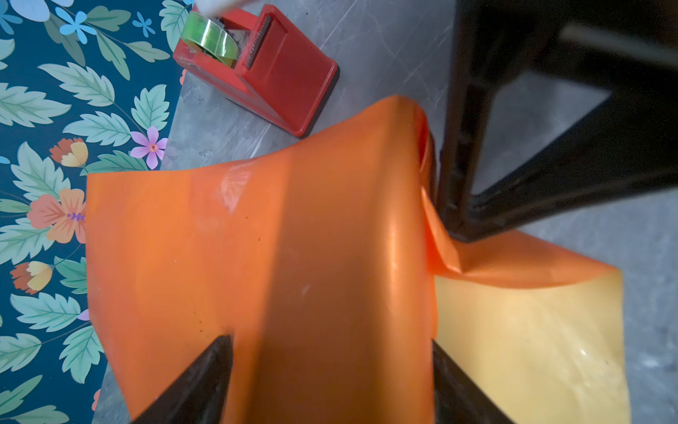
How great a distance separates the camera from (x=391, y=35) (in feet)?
0.579

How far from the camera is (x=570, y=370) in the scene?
0.091 meters

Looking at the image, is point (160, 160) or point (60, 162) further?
point (160, 160)

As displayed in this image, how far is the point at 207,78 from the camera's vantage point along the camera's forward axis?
0.216 metres

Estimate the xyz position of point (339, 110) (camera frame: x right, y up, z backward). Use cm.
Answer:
(1.1, 7.9, -19.1)

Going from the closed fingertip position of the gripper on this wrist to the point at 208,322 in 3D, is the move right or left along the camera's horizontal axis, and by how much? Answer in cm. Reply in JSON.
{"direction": "left", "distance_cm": 5.3}

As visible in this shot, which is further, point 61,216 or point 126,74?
point 126,74

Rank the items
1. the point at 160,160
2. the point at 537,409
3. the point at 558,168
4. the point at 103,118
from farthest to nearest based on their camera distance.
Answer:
the point at 160,160 > the point at 103,118 > the point at 537,409 > the point at 558,168

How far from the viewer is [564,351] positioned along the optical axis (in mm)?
93

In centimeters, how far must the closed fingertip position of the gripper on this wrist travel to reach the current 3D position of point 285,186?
6.6

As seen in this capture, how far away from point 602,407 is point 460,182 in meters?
0.094

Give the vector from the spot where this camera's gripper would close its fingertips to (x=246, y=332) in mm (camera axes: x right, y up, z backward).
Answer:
(-31, 6, -2)

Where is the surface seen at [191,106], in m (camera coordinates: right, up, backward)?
(-0.201, 0.153, -0.357)

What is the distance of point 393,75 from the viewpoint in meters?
0.169

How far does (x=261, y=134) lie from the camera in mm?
240

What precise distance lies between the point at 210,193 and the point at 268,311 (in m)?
0.071

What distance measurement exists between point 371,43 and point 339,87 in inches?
1.49

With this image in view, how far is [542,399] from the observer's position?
9.3cm

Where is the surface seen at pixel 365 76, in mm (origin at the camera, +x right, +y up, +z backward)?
(31, 100, -183)

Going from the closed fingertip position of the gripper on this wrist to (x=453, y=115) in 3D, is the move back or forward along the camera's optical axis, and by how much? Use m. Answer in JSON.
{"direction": "back", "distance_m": 0.033}

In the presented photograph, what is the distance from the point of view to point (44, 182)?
0.313 m

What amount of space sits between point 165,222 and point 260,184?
0.239ft

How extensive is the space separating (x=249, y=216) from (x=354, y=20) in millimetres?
188

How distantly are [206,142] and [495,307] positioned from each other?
328 millimetres

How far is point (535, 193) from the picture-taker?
0.232ft

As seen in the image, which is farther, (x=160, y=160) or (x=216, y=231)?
(x=160, y=160)

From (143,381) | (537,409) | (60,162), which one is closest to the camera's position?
(537,409)
